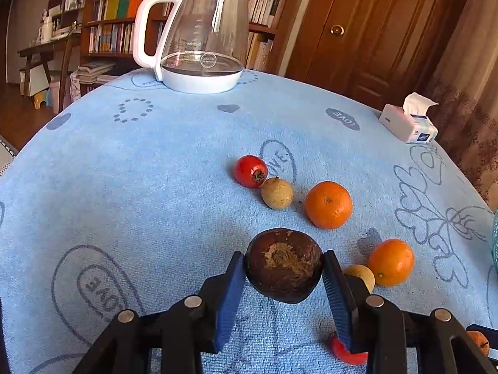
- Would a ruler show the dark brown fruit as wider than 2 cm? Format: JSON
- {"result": true}
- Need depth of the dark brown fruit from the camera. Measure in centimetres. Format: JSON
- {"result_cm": 10.7}
